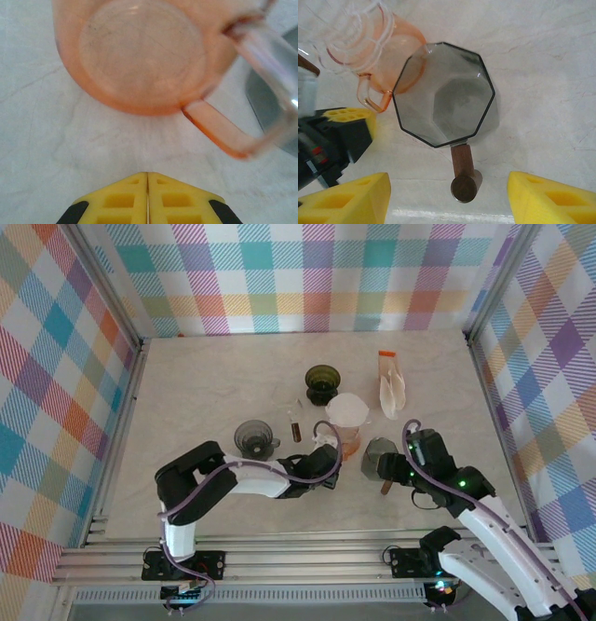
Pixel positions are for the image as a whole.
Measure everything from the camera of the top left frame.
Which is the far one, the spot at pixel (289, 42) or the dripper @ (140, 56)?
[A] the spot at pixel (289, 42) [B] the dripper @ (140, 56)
A
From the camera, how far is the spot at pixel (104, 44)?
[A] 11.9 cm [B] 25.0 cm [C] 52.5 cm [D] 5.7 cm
A
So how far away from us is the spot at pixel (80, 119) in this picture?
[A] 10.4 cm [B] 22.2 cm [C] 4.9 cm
A
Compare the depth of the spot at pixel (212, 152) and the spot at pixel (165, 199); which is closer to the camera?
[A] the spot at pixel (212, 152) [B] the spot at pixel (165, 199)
B
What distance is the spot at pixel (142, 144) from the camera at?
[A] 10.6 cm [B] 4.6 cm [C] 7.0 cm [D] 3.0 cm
A
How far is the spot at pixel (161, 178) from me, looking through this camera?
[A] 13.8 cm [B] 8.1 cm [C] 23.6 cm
B
